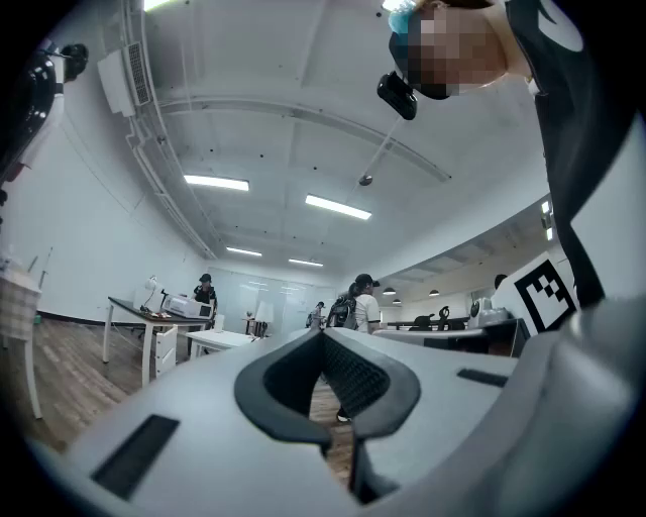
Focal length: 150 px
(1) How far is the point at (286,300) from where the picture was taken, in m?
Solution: 5.4 m.
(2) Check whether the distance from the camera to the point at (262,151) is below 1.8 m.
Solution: No.
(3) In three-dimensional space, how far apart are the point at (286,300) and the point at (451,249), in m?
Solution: 5.2 m.
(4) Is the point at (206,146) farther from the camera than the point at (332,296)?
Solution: No.
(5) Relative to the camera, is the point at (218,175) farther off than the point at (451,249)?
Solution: Yes.
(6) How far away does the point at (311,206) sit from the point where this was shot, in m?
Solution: 3.8 m.
